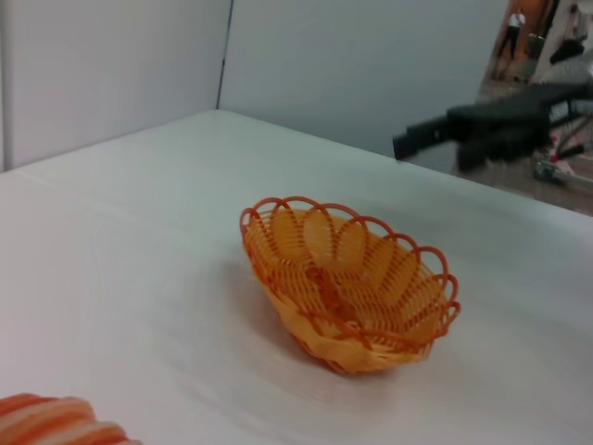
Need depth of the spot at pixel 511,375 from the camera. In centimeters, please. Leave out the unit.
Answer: 36.5
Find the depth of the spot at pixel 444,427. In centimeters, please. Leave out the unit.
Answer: 30.7
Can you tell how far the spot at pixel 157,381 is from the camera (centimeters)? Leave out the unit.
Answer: 29.6
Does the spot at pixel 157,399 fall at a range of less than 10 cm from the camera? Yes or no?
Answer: no
